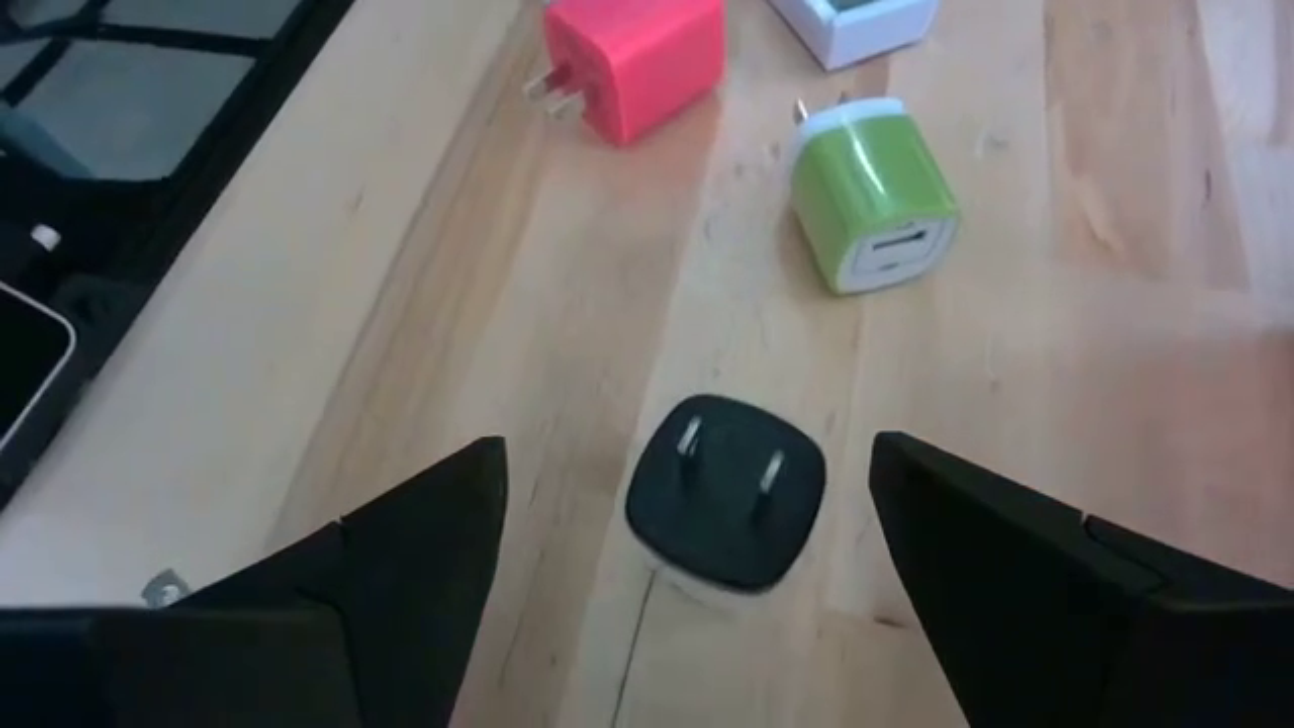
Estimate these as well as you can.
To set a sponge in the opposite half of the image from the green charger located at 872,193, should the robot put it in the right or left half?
Left

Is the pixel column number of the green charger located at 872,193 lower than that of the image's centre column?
No

